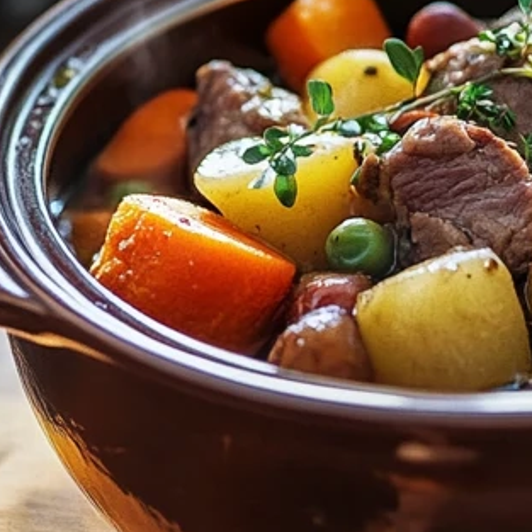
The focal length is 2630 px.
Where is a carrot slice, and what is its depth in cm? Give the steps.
Location: (194, 271)
Endpoints: (107, 230), (277, 311)
Size in pixels = sqrt((277 - 107)^2 + (311 - 230)^2) = 188 px
Physical size: about 3.1 cm
Depth = focal length * physical size / size in pixels = 2630 * 3.1 / 188 = 43.4 cm
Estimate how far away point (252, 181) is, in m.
0.456
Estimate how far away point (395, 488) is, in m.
0.383
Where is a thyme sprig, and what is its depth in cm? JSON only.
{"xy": [463, 99], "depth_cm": 45.7}
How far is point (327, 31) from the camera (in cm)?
51.0
